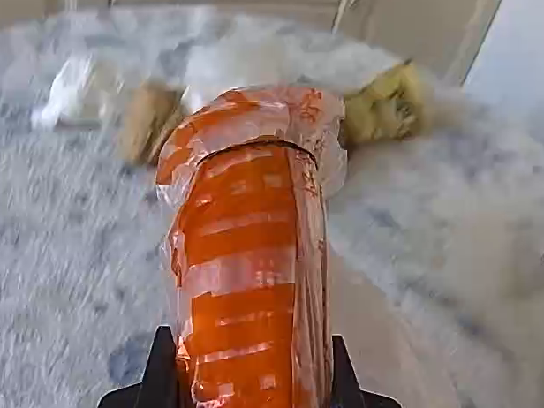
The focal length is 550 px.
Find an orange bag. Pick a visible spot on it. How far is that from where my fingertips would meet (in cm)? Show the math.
Where the fingertips would meet: pixel (247, 353), depth ≈ 13.1 cm
Orange bag: pixel (247, 168), depth ≈ 11.8 cm
Ahead = object depth - fingertip depth = 11.8 - 13.1 = -1.3 cm
Right of the fingertips ≈ 0.0 cm
Down from the fingertips ≈ -4.4 cm
Straight-line distance = √(ahead² + right² + down²) = √((-1.3)² + 0.0² + (-4.4)²) = 4.6 cm
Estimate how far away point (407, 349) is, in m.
0.23
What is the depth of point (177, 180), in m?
0.12
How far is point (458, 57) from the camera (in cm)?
112.9
